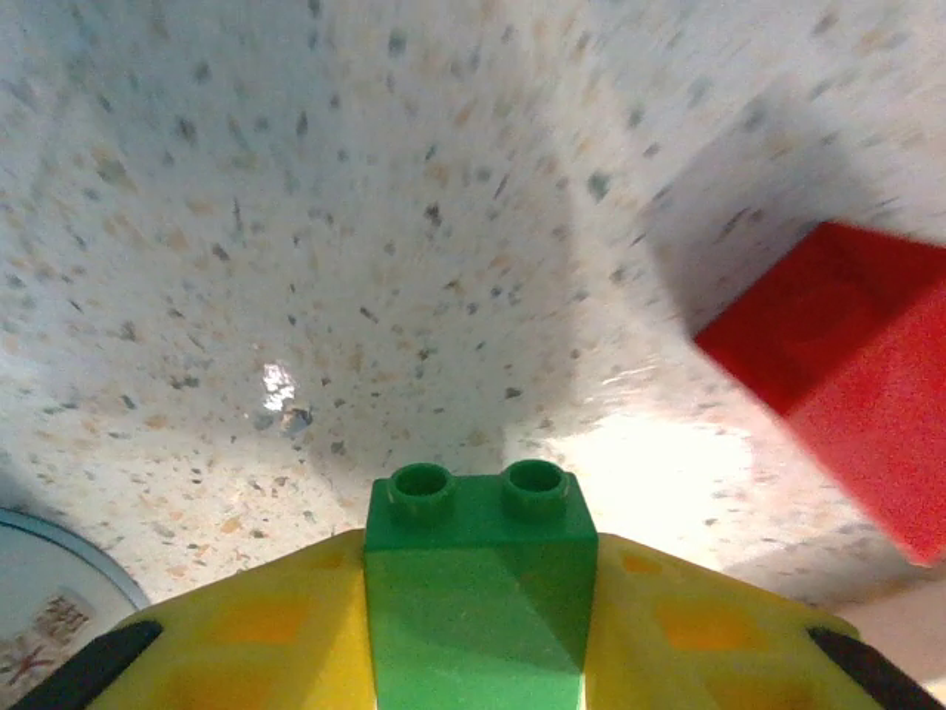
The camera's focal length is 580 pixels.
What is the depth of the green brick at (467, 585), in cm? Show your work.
True span ≈ 3.1 cm
Endpoints: (367, 585), (593, 585)
Apparent span = 593 − 367 = 226 px
Depth = focal length × true span ÷ apparent span = 580 × 3.1 ÷ 226 = 8.0 cm
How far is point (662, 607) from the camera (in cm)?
6.6
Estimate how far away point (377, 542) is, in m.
0.078
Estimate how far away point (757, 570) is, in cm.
12.6
